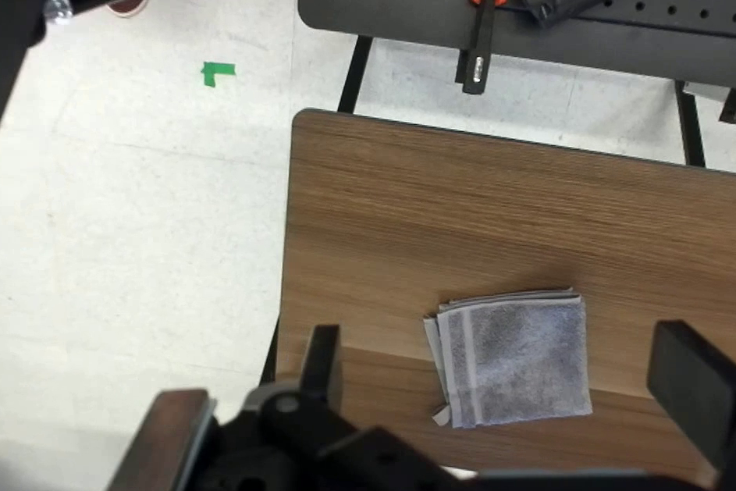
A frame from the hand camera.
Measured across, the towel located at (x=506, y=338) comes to 18 centimetres.
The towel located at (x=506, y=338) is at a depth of 70 centimetres.
